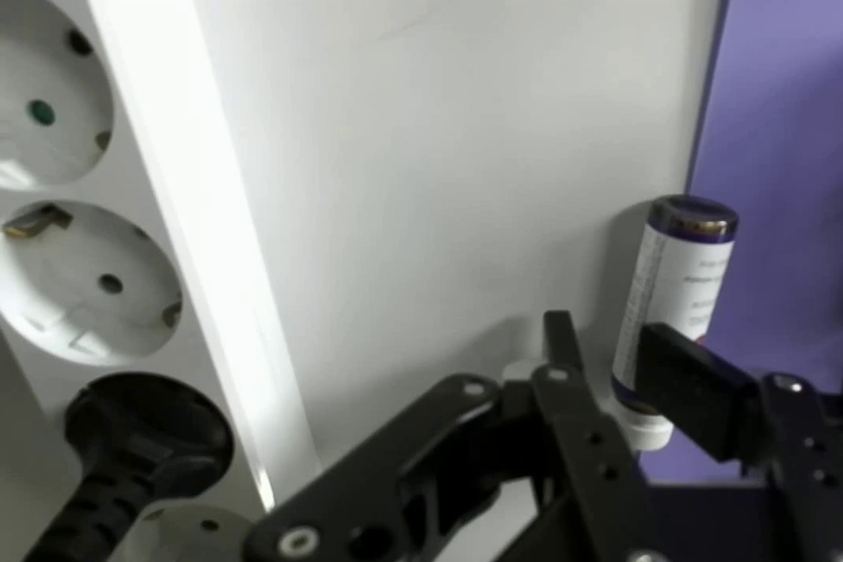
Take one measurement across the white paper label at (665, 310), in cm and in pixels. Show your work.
Physical size ≈ 2.3 cm
Edges: (628, 302), (709, 321)
Size in pixels = √((709 - 628)² + (321 - 302)²) = 83 px
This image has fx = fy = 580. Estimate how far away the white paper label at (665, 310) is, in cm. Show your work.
Distance from the camera = focal length × physical size / size in pixels = 580 × 2.3 / 83 = 16.1 cm
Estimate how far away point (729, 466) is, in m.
0.093
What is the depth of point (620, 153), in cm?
16.5
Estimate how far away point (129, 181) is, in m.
0.120
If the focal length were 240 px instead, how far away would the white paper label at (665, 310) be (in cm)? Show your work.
Distance from the camera = focal length × physical size / size in pixels = 240 × 2.3 / 83 = 6.7 cm
